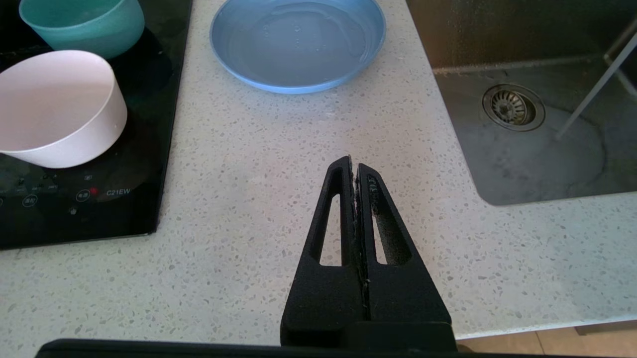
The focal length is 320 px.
Pixel (x=159, y=229) or pixel (x=296, y=69): which one is nearer the camera?
Pixel (x=159, y=229)
Compare the depth of pixel (x=534, y=136) and pixel (x=207, y=99); which is closer to the camera?
Pixel (x=207, y=99)
Find the distance between pixel (x=482, y=112) and the camera.
62.6 cm
